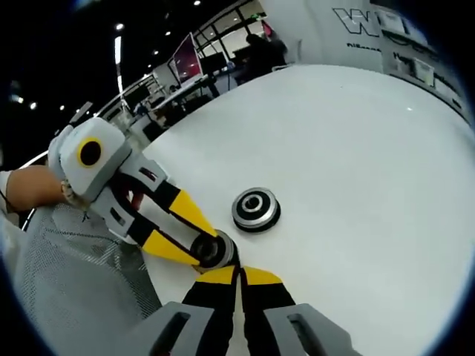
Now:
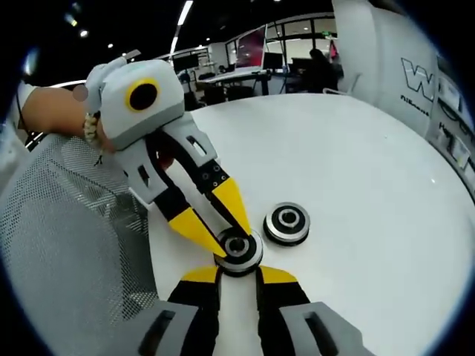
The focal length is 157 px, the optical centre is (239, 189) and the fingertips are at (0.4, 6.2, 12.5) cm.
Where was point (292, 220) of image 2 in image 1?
[256, 204]
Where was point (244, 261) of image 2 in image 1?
[217, 262]
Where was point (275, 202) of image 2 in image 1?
[238, 194]
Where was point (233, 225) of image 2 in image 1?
[200, 231]
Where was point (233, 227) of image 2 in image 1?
[201, 233]
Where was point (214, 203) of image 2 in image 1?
[178, 218]
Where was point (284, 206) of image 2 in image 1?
[246, 194]
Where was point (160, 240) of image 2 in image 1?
[155, 268]
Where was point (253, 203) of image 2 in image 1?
[220, 202]
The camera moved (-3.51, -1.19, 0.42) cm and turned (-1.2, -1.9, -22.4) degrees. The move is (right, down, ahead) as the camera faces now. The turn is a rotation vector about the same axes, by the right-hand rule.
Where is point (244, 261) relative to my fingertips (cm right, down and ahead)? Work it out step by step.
Match in image 1: (217, 262)
Lens distortion: small
With the camera's turn undone = (217, 262) rotated by (1.2, 1.9, 22.4) degrees = (197, 245)
Parallax in x = 197 - 244 = -47 px
Pixels from centre = 197 - 239 = -42 px
Depth = (focal length * move right - pixels from centre * move ahead) / parallax = (157 * (-3.51) - (-42) * 0.42) / (-47) = (-551.07 - (-17.64)) / (-47) = -533.43 / (-47) = 11.3 cm
Right of the camera: about 0.4 cm
Down from the camera: about 5.5 cm
From the fingertips = (right, down, depth) - fingertips = (0.4, 5.5, 11.3) - (0.4, 6.2, 12.5) = (0.0, -0.7, -1.2) cm
Between the fingers? yes
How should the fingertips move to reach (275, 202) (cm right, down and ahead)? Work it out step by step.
Match in image 1: (238, 194)
Lens distortion: small
With the camera's turn undone = (238, 194) rotated by (1.2, 1.9, 22.4) degrees = (242, 191)
Parallax in x = 242 - 275 = -33 px
Pixels from centre = 242 - 239 = 3 px
Depth = (focal length * move right - pixels from centre * move ahead) / parallax = (157 * (-3.51) - 3 * 0.42) / (-33) = (-551.07 - 1.26) / (-33) = -552.33 / (-33) = 16.7 cm
Right of the camera: about 4.0 cm
Down from the camera: about 1.4 cm
From the fingertips = (right, down, depth) - fingertips = (4.0, 1.4, 16.7) - (0.4, 6.2, 12.5) = (3.6, -4.8, 4.2) cm
Between the fingers? no
